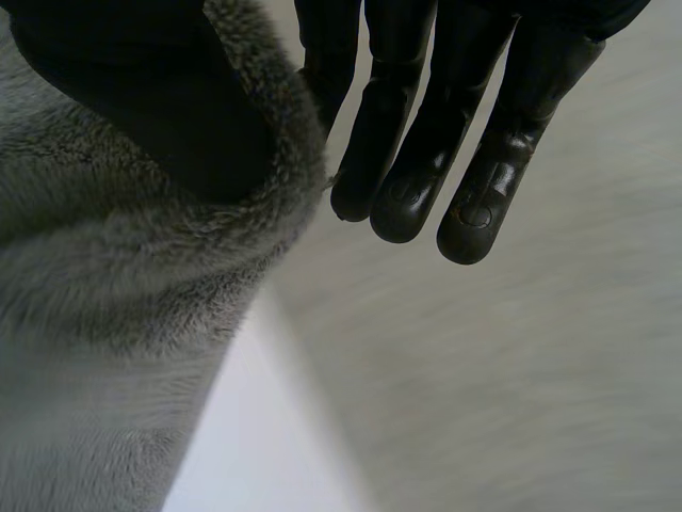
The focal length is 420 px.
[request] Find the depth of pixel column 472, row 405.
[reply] 61.7 cm.
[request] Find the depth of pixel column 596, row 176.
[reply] 55.3 cm.
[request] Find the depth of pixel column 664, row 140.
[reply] 52.9 cm.
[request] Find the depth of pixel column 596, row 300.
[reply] 56.2 cm.
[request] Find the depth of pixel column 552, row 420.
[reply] 58.7 cm.
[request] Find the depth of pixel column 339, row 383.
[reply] 67.3 cm.
